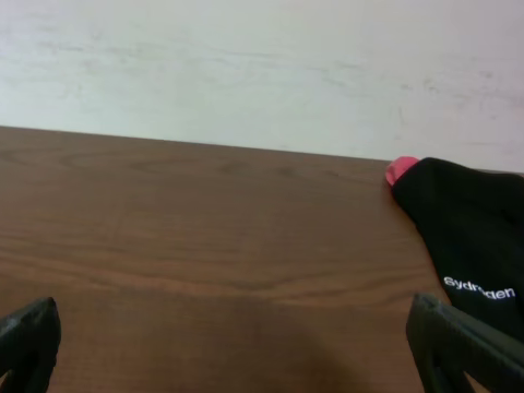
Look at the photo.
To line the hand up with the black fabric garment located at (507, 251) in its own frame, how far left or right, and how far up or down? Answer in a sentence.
Move 0.292 m to the right and 0.138 m down.
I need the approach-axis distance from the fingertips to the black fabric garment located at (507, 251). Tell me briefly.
0.244 m.
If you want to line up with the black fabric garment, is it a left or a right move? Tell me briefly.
Right, that's it.
